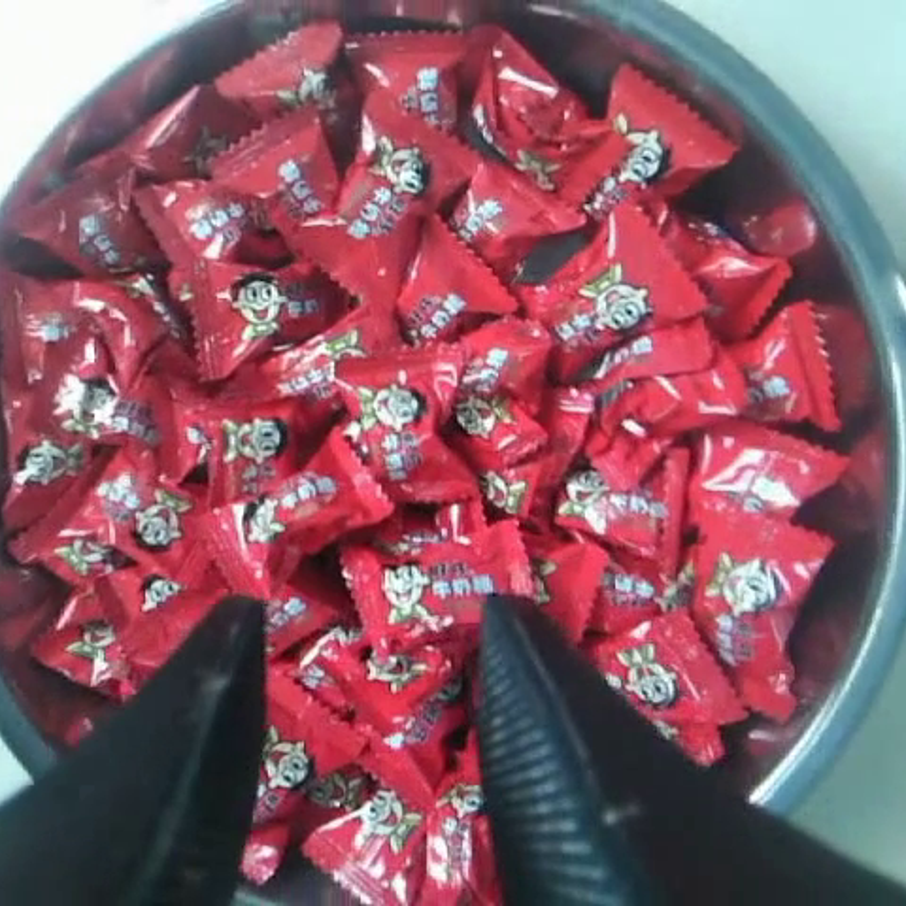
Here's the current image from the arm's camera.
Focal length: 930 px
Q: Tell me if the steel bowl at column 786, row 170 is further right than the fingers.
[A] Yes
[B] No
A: A
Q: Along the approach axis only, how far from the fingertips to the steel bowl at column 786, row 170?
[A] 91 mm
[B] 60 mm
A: A
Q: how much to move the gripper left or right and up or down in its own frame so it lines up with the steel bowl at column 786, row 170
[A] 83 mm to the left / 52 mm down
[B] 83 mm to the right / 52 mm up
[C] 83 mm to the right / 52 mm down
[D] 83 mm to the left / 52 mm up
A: B
